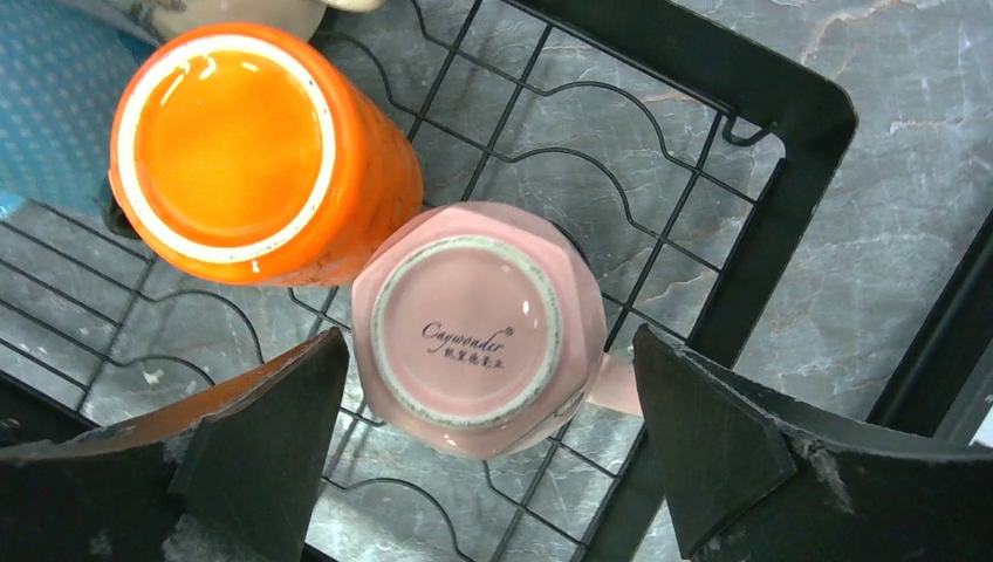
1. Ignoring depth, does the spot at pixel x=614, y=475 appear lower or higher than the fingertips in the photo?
lower
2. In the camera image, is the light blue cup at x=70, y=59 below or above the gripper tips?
above
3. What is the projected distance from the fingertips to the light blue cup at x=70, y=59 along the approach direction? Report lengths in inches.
3
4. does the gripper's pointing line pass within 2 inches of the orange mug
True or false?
false
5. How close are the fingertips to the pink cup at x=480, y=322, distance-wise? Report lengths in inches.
1
